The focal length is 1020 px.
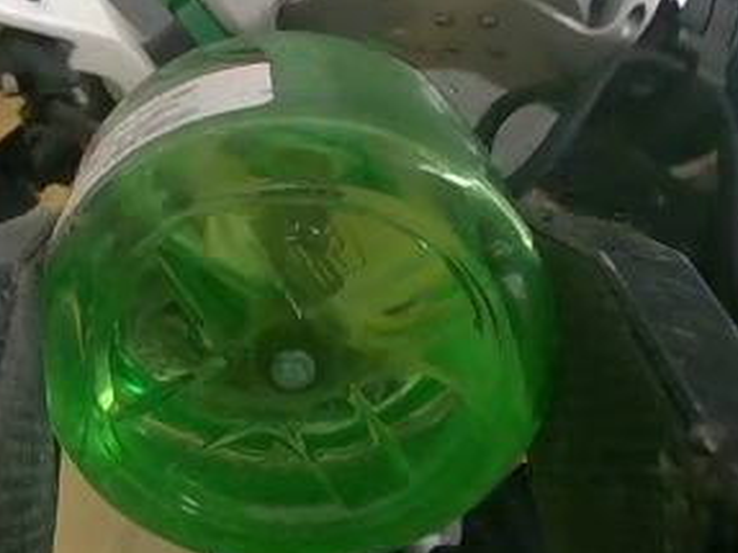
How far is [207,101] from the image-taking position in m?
0.088

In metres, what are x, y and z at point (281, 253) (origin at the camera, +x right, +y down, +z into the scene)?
(-0.008, -0.002, 0.085)

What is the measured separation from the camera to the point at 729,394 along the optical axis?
0.071 m

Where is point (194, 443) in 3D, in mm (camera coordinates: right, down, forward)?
(-16, 15, 92)

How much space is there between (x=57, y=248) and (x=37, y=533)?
0.076 ft

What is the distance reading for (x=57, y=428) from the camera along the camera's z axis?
0.290 feet

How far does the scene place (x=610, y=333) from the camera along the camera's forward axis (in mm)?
79

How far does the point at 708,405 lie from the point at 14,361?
0.158 ft

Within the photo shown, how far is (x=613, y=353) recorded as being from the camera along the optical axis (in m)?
0.079

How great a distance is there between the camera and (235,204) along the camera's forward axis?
0.271 ft

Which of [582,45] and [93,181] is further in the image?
[582,45]

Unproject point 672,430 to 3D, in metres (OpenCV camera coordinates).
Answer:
(0.019, 0.010, 0.070)

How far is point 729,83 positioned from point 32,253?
240 mm

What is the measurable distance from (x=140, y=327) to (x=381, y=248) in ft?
0.071

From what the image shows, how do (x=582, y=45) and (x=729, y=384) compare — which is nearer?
(x=729, y=384)

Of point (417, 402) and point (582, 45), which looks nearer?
point (417, 402)

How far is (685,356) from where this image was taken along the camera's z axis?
7.3 cm

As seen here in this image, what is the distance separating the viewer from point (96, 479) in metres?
0.091

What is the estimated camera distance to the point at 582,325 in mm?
85

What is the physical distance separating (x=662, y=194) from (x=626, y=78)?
4.0 centimetres
